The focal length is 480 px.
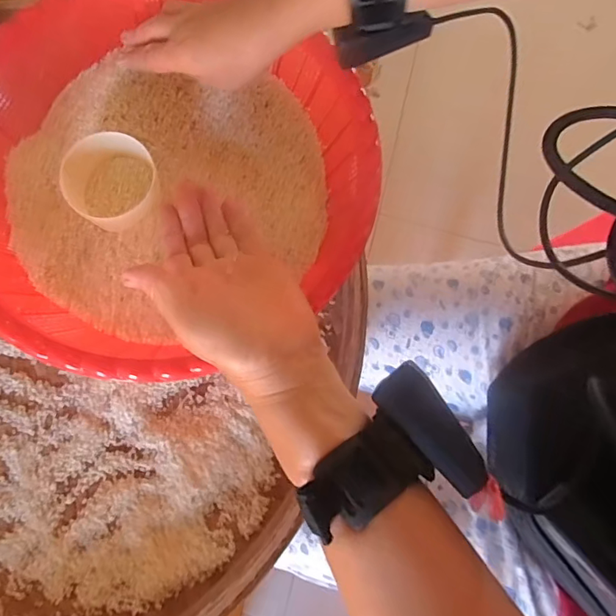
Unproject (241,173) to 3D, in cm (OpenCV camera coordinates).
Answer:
(-6.8, -13.6, 46.1)

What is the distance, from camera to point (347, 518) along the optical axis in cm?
26.6

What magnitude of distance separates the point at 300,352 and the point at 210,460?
0.180 metres

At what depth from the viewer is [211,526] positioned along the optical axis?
0.420m

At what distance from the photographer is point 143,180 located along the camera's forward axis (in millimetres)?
411

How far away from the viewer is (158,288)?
0.288 meters

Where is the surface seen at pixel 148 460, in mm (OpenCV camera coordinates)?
(-141, 130, 423)

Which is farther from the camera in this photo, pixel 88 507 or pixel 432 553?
pixel 88 507

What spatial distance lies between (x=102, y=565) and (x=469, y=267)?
0.426 m

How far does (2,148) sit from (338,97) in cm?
30.9

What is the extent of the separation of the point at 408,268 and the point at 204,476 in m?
0.278

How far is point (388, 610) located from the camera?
0.254 meters

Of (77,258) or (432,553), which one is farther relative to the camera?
(77,258)

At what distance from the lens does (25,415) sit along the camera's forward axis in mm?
414

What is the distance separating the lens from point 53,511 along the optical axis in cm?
40.6

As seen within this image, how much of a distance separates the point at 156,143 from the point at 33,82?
13.3cm

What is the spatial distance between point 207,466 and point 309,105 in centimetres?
33.7

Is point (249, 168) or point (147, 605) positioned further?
point (249, 168)

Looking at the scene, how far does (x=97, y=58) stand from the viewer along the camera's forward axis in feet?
1.410

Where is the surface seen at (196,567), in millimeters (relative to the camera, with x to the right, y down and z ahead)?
(-93, 205, 407)

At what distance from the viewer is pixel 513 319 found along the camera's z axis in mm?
465
